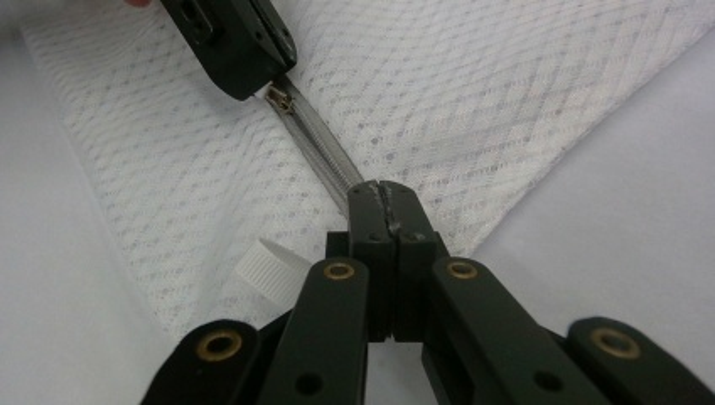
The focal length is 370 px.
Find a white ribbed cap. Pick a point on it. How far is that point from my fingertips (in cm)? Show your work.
Where the fingertips would meet: pixel (385, 230), depth ≈ 11.2 cm
White ribbed cap: pixel (270, 269), depth ≈ 9.2 cm
Ahead = object depth - fingertip depth = 9.2 - 11.2 = -2.0 cm
Right of the fingertips ≈ -3.0 cm
Down from the fingertips ≈ 0.8 cm
Total distance = sqrt(ahead^2 + right^2 + down^2) = sqrt((-2.0)^2 + (-3.0)^2 + 0.8^2) = 3.7 cm
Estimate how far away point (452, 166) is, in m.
0.114
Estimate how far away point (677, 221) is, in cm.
9.4
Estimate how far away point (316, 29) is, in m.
0.150
